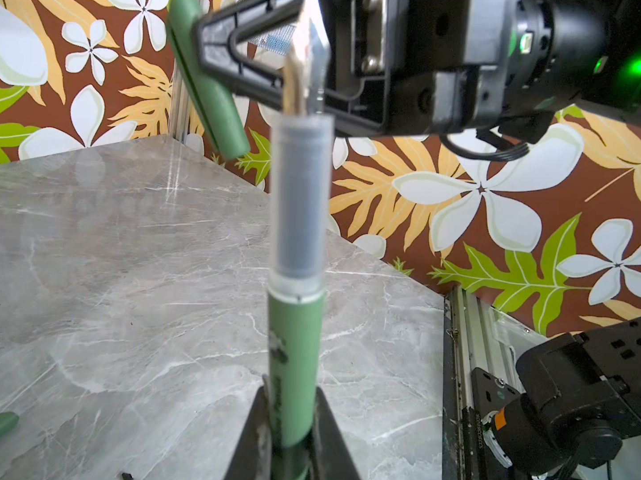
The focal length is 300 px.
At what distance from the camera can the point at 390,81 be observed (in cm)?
11.9

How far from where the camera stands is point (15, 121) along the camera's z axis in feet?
1.32

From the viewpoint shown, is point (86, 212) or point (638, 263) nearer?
point (86, 212)

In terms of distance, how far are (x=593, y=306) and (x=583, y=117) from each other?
12.06 inches

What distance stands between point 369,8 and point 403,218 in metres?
0.54

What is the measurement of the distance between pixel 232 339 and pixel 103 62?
51.2cm

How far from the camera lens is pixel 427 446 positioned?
1.151ft

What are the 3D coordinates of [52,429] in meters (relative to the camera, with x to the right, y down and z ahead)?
(-0.215, 0.142, 0.218)

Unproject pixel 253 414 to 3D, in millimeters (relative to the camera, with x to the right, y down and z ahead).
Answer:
(-18, 44, 79)

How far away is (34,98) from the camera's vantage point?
0.41 m

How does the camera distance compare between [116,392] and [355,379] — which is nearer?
[116,392]

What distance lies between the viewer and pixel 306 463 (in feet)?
0.25

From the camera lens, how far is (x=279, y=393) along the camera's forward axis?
0.07m

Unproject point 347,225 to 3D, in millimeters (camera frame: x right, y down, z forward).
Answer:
(56, -32, 680)

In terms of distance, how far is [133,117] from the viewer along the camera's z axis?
23.31 inches

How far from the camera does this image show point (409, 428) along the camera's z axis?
35.9 centimetres

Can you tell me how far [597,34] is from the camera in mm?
153

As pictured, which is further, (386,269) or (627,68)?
(386,269)

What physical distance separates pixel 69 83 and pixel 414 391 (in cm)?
68.5

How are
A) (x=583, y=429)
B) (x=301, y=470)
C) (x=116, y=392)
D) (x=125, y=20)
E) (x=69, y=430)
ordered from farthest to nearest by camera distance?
(x=125, y=20), (x=583, y=429), (x=116, y=392), (x=69, y=430), (x=301, y=470)

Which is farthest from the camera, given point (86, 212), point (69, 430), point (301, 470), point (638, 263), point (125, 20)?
point (638, 263)

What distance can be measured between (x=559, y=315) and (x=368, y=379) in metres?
0.44

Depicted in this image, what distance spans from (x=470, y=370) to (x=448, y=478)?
0.17 metres
